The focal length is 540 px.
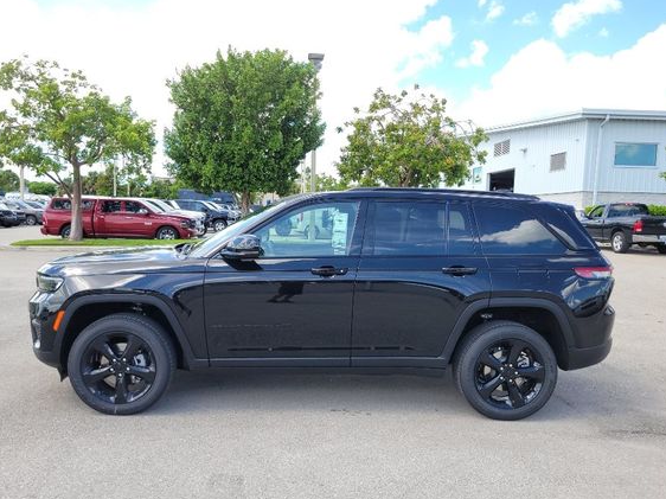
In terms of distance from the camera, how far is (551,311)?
4207 millimetres

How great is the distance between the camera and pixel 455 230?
14.1ft

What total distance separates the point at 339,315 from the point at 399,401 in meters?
1.05

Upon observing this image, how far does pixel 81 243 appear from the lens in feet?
59.6

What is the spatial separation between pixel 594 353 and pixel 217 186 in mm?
19896

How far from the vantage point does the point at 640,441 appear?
3911 millimetres

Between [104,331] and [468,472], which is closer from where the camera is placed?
[468,472]

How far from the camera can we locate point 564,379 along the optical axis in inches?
210

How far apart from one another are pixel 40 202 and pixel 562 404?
4575 cm

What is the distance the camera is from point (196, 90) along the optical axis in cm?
2207

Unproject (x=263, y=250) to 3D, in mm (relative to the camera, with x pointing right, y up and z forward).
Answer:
(-532, -9, 4096)

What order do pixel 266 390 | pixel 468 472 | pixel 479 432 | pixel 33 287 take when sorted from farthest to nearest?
pixel 33 287 → pixel 266 390 → pixel 479 432 → pixel 468 472

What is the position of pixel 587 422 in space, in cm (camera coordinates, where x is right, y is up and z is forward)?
(200, -136, 424)

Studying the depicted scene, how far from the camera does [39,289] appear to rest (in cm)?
420

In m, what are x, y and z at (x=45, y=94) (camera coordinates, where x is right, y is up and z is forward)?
(-9.59, 5.18, 17.78)

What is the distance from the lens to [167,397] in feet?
14.8

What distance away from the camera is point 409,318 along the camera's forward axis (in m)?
4.15

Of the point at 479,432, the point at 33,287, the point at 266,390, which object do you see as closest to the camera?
the point at 479,432

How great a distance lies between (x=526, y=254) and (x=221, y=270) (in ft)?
7.91

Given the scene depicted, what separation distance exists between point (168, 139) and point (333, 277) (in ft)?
69.0

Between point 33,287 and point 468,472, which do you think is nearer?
point 468,472

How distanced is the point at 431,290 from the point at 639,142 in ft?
92.6
